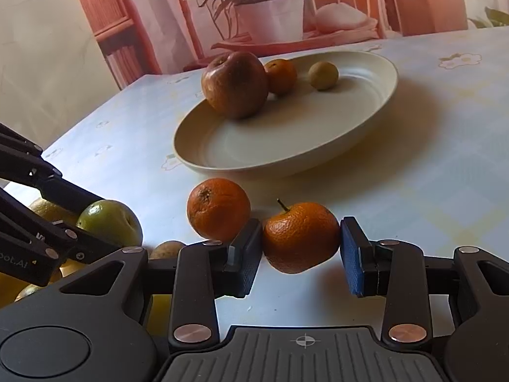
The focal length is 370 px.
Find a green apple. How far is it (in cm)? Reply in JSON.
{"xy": [112, 221], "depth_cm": 20.1}
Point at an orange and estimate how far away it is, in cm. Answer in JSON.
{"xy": [218, 205], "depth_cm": 20.0}
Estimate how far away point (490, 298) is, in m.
0.062
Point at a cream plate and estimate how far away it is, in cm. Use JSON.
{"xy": [302, 128], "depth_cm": 29.6}
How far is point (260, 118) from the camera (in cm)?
33.4
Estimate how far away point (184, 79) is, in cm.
55.6
